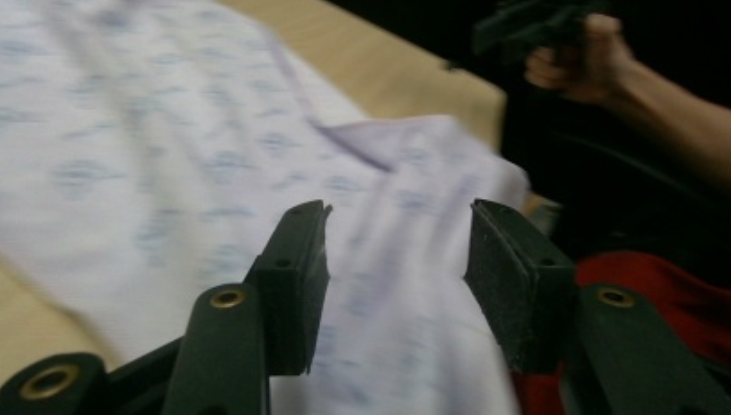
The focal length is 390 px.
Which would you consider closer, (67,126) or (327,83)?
(67,126)

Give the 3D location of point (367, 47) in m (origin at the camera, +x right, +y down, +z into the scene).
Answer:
(0.002, -0.209, 0.509)

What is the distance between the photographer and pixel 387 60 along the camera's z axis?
0.504 metres

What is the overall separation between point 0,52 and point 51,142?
9.8 cm

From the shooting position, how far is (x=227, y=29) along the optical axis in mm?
396

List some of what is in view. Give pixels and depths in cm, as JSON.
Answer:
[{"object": "cloth", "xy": [160, 153], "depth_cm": 24.2}]

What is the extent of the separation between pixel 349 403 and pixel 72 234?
0.154m

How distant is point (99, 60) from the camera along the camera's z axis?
284mm

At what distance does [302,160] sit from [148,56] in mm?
154

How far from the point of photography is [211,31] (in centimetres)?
38.1

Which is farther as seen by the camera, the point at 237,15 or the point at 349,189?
the point at 237,15

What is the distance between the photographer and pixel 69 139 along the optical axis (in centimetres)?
22.2

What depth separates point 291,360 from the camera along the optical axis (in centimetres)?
7.5

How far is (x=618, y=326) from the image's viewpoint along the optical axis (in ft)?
0.200

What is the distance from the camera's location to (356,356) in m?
0.192

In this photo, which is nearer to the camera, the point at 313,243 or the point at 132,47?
the point at 313,243

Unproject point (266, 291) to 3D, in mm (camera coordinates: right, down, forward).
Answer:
(-18, 15, 71)
